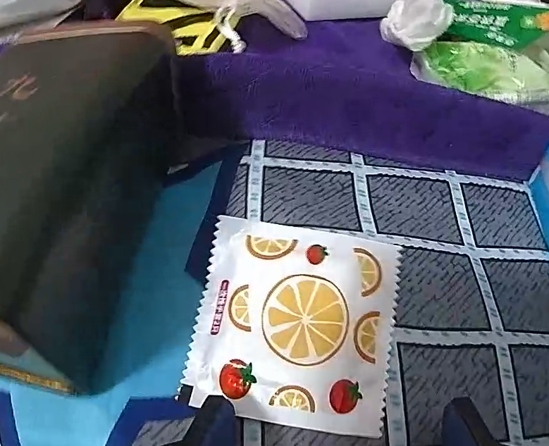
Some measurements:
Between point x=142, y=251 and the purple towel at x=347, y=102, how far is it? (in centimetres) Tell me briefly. Around 9.9 centimeters, point to point.
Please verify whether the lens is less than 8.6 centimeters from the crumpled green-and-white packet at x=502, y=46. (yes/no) No
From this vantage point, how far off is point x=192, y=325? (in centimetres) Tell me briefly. Roughly 13.4 centimeters.
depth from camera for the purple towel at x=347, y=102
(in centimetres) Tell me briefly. Close to 17.2 centimeters.
